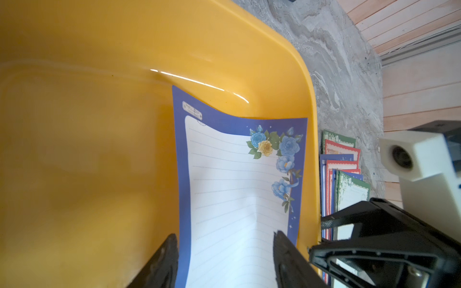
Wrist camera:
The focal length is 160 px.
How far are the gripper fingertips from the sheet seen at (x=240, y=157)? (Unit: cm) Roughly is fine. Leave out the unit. 9
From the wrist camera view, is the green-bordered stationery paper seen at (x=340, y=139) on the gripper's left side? no
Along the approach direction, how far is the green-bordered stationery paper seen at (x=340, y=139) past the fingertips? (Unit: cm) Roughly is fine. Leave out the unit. 25
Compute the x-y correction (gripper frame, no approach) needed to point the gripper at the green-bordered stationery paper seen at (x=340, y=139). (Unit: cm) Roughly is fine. 24 right, 5 down
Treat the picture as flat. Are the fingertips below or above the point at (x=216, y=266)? above
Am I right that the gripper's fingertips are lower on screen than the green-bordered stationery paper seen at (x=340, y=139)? yes
